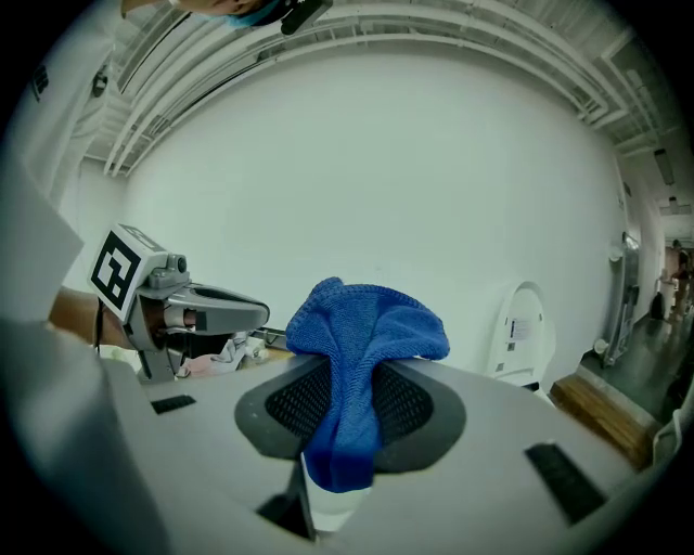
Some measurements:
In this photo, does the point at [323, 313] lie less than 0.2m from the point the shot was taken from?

yep

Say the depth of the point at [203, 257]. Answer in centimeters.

approximately 89.2cm

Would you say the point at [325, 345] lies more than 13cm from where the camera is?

nope

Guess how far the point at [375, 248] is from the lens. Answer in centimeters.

approximately 72.0cm

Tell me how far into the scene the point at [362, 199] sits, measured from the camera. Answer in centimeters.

approximately 70.8cm

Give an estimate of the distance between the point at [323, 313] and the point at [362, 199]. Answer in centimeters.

approximately 70.6cm

